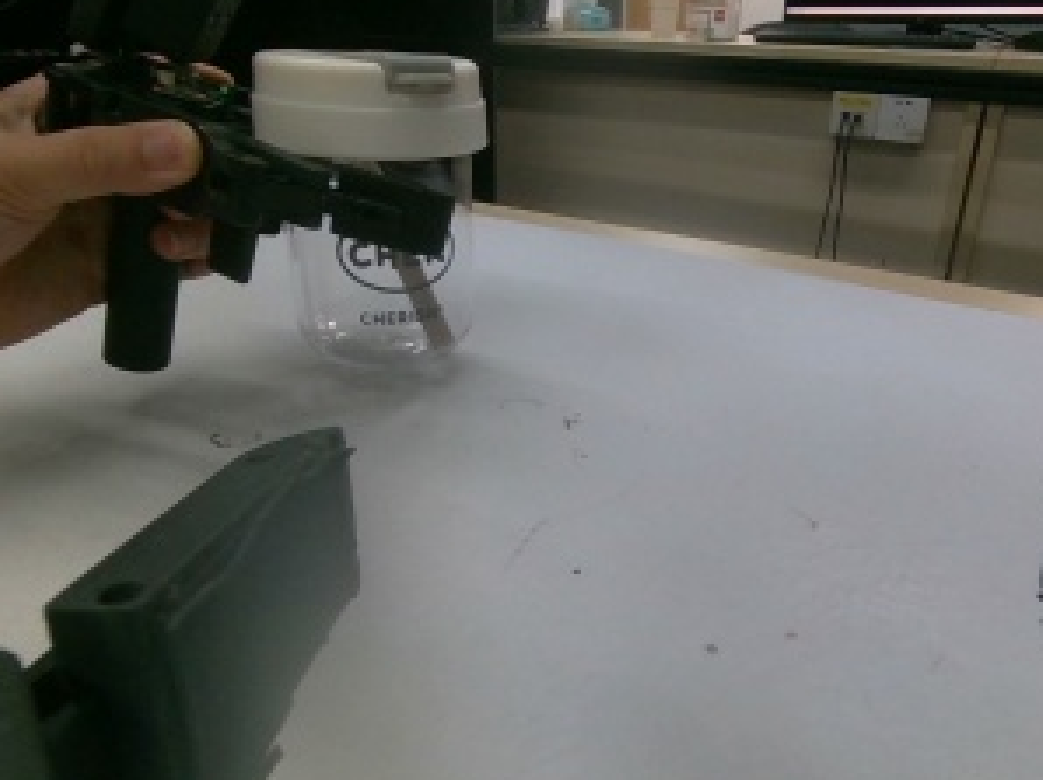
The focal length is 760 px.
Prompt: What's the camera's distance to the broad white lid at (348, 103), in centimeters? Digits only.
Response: 25.9

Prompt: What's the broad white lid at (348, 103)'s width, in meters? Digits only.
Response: 0.035

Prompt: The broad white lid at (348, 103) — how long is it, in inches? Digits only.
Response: 3.1

